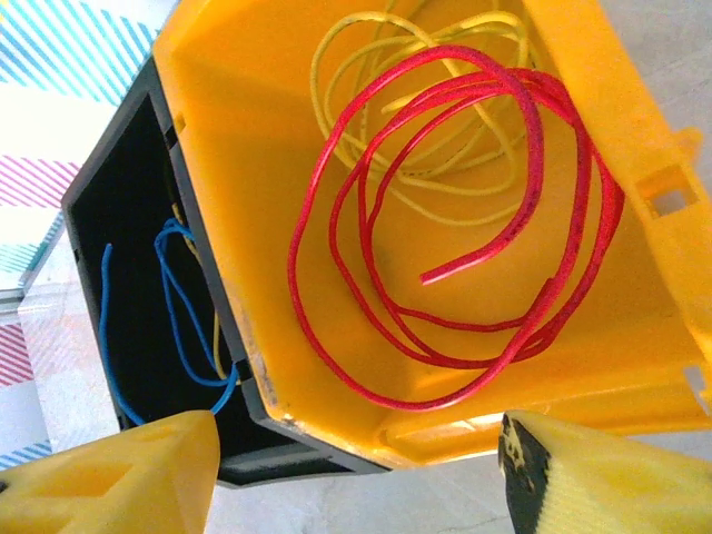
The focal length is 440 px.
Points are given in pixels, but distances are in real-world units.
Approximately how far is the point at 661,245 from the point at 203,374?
0.223 meters

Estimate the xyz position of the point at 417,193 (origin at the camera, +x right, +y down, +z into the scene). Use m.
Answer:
(0.027, -0.031, 0.177)

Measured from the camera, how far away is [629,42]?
0.135 m

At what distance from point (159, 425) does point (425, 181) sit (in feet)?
0.400

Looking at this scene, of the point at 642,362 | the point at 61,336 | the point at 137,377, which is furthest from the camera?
the point at 61,336

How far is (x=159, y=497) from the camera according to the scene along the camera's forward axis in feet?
0.224

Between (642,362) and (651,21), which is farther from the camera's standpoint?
(651,21)

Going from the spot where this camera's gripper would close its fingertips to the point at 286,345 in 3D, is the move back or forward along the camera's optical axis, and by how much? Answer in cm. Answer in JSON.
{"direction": "forward", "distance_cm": 5.0}

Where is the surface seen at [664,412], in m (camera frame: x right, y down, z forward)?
(0.079, 0.036, 0.109)

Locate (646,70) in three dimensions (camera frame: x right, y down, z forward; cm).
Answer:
(9.1, -6.1, 13.3)

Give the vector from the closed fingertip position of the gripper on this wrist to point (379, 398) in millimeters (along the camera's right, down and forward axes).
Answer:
(8, 7, 48)

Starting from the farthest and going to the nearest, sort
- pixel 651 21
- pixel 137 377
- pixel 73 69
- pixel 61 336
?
1. pixel 61 336
2. pixel 73 69
3. pixel 137 377
4. pixel 651 21

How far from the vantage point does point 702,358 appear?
96 mm

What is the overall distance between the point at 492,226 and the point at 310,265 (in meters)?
0.069

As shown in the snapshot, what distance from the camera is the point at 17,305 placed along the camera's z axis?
0.632 m

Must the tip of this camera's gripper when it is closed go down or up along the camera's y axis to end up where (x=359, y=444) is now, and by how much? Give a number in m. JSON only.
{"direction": "down", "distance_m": 0.026}

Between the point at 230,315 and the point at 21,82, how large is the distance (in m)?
0.301

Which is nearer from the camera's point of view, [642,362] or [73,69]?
[642,362]

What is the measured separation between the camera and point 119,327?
224 millimetres

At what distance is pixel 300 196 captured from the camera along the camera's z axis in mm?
173

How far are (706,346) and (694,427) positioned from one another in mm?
49

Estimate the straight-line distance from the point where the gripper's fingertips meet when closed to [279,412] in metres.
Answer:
0.050

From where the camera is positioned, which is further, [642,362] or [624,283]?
[624,283]

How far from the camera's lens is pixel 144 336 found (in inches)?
9.12

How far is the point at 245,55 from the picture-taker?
160 mm

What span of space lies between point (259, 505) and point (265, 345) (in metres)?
0.196

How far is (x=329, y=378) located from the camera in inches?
5.90
